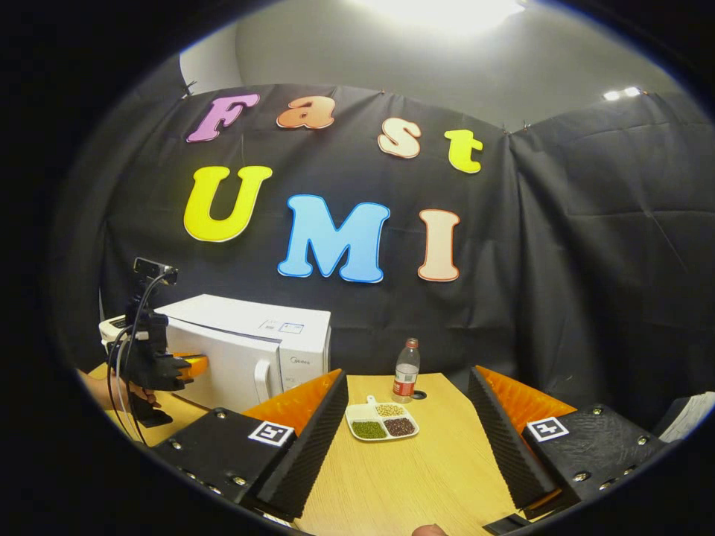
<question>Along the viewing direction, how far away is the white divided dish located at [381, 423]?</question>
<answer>About 0.421 m</answer>
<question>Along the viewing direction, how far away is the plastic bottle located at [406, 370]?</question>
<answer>About 0.542 m</answer>
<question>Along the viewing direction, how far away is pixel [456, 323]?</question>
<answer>About 0.797 m</answer>
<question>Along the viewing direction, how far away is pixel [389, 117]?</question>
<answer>About 0.844 m</answer>
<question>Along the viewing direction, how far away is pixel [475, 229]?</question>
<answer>About 0.838 m</answer>
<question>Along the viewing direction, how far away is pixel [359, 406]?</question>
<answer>About 0.493 m</answer>
